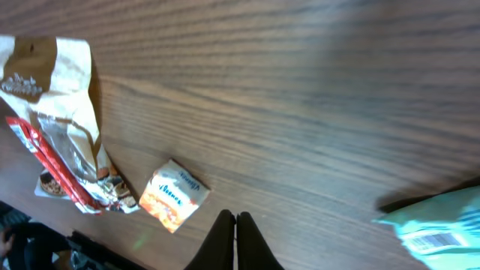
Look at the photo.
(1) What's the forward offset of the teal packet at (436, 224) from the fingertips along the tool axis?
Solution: approx. 0.029 m
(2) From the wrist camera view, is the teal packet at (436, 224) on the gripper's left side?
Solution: no
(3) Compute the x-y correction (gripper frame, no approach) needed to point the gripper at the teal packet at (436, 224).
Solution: right 0.110 m, then down 0.030 m
